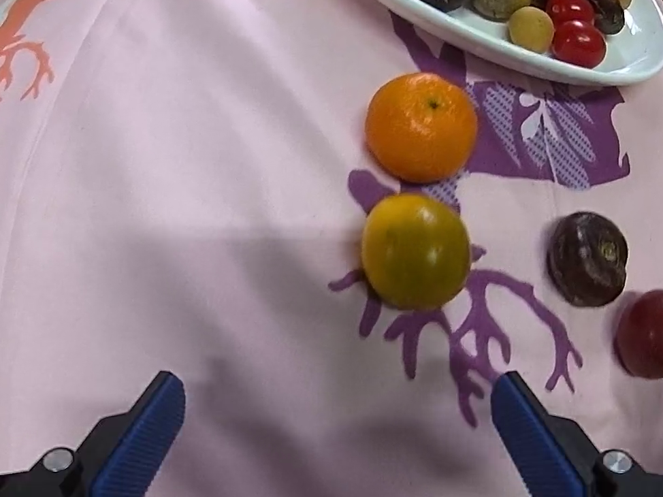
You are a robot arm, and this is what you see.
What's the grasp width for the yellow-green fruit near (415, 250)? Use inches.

1.5 inches.

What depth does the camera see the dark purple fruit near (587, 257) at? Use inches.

5.7 inches.

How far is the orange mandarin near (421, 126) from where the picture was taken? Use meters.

0.145 meters.

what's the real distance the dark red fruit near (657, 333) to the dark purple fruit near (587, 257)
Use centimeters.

4.6 centimeters.

